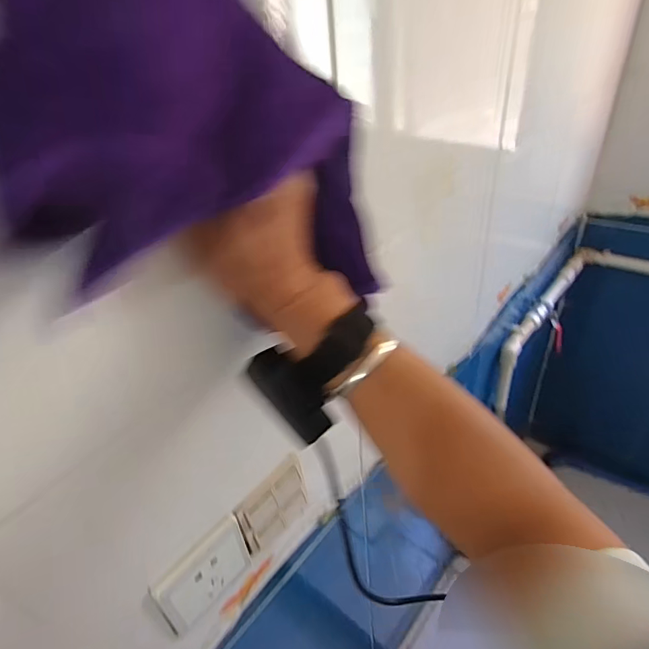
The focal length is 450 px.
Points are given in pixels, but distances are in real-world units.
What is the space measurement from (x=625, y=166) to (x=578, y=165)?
0.817 feet

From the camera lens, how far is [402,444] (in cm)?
28.2

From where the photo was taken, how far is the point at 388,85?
1.343 m

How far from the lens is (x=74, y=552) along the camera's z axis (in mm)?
288

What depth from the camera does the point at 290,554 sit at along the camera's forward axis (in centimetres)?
49.8

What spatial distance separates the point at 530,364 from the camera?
1.524 m

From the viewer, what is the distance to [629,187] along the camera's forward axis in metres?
1.148

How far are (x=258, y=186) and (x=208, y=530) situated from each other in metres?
0.286

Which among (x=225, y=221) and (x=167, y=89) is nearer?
(x=167, y=89)

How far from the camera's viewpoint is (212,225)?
0.246 meters

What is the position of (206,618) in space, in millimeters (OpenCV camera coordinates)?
(-110, 274, 403)

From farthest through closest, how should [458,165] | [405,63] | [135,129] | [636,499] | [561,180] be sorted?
1. [636,499]
2. [405,63]
3. [561,180]
4. [458,165]
5. [135,129]

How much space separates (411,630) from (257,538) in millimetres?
1024

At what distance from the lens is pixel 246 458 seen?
1.302 feet

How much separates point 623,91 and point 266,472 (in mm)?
1246

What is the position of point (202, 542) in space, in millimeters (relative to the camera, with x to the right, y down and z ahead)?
(-102, 183, 366)

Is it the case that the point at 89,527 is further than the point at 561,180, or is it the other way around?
the point at 561,180

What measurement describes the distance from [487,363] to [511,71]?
705mm

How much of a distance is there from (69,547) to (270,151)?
278 mm

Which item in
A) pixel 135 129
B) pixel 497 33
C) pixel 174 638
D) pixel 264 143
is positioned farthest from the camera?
pixel 497 33

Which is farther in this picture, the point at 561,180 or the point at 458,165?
the point at 561,180

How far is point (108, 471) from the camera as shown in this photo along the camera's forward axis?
296 mm

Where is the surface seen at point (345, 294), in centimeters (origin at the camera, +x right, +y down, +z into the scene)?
(1.3, -1.9, 29.5)
